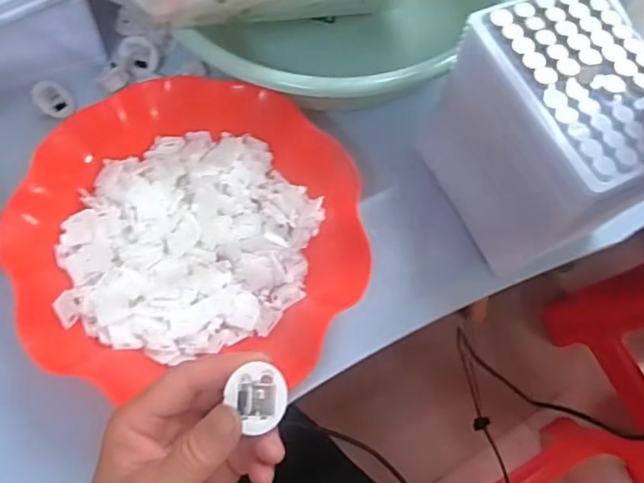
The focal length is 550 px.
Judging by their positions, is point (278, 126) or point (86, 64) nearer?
point (278, 126)

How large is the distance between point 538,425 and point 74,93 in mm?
978

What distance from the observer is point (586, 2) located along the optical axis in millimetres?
339

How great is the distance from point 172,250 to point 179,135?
8.8 centimetres

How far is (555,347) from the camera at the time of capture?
1.082m

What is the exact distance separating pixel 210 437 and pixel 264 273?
160mm

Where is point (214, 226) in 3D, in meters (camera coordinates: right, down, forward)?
(-0.077, -0.011, 0.390)

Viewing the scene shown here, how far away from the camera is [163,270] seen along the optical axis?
373 mm

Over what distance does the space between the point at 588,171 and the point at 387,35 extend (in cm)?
28.0

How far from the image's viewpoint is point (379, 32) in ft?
1.687

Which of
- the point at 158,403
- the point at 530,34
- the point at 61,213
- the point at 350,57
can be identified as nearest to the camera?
the point at 158,403

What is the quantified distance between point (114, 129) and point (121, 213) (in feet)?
0.220

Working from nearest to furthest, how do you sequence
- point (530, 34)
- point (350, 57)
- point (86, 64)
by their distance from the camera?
1. point (530, 34)
2. point (86, 64)
3. point (350, 57)

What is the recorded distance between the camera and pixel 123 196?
0.379 meters

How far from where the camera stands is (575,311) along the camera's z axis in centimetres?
106.4

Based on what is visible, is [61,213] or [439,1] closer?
[61,213]

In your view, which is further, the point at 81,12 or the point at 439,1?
the point at 439,1

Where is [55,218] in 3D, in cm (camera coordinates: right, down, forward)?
(-18.5, -1.6, 37.2)

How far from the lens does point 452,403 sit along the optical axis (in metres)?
1.039

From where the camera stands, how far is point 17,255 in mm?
345

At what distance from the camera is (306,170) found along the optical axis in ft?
1.306

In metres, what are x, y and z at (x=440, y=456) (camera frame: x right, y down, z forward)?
(0.214, 0.394, 1.032)

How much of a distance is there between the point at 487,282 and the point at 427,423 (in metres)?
0.727
